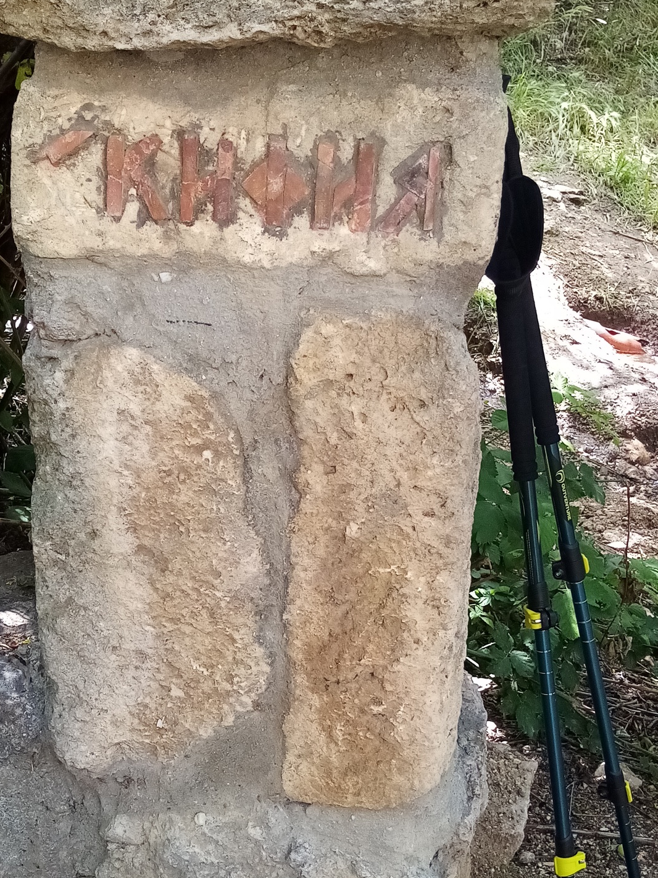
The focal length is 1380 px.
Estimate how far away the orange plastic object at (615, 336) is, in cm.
558.6
